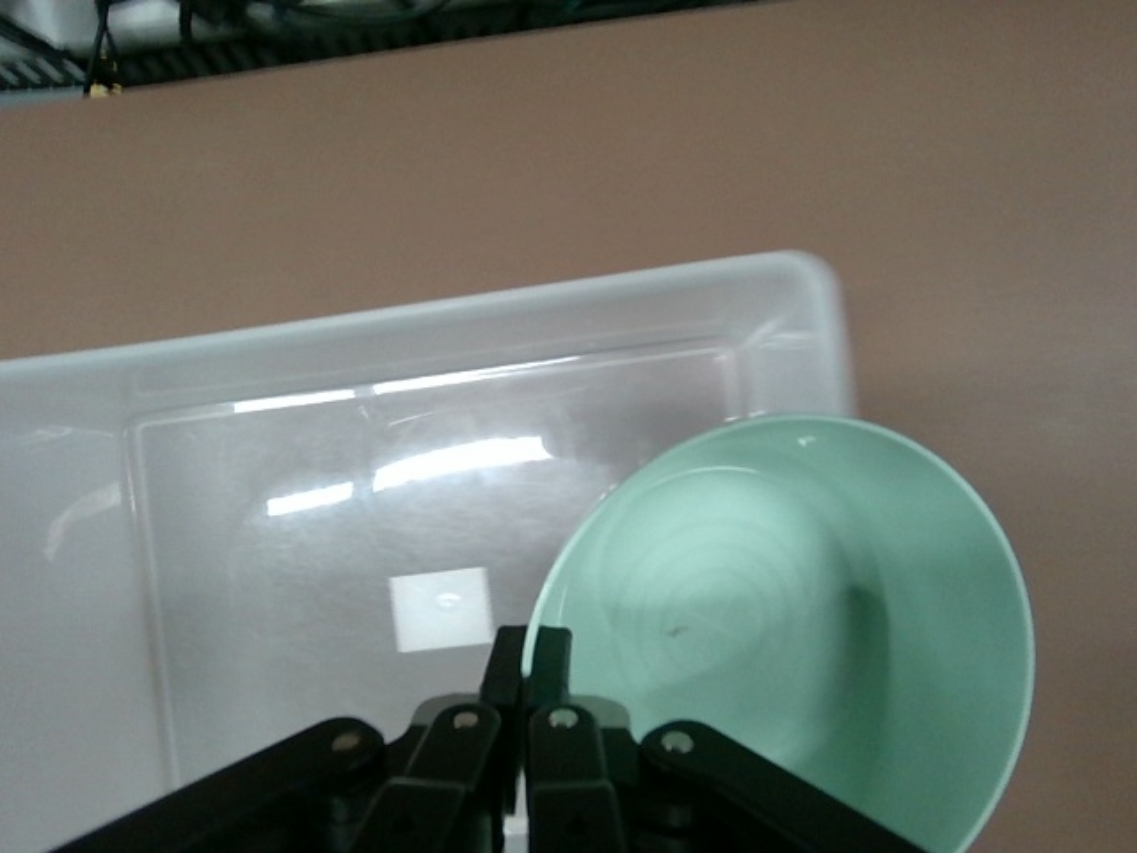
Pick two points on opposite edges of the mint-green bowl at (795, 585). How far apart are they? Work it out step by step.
True size ≈ 10.8 cm
Edges: (592, 516), (1031, 687)
Size in pixels = √((1031 - 592)² + (687 - 516)²) = 471 px
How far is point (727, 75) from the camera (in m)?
0.32
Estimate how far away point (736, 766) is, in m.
0.10
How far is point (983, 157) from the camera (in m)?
0.31
